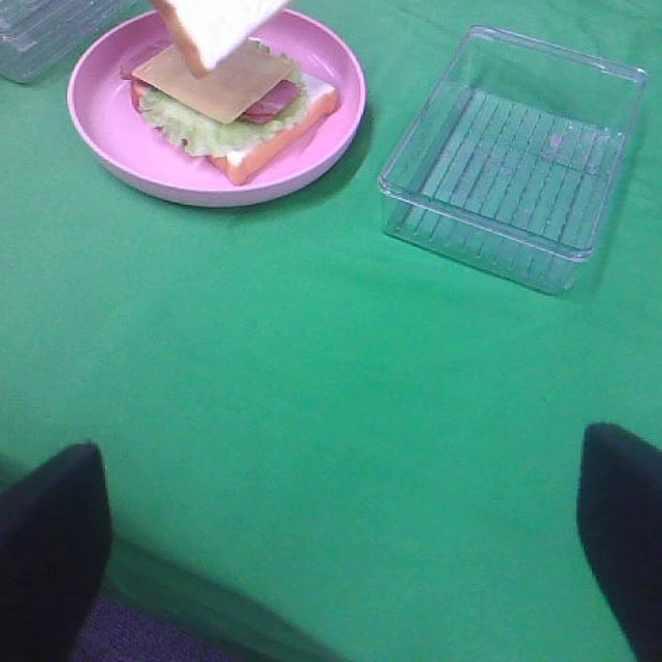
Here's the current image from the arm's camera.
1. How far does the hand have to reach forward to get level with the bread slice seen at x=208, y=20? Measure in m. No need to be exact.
0.33 m
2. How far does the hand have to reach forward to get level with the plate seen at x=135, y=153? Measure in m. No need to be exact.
0.39 m
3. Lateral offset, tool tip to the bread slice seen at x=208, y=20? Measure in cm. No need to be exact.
left by 6 cm
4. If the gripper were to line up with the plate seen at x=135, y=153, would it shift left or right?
left
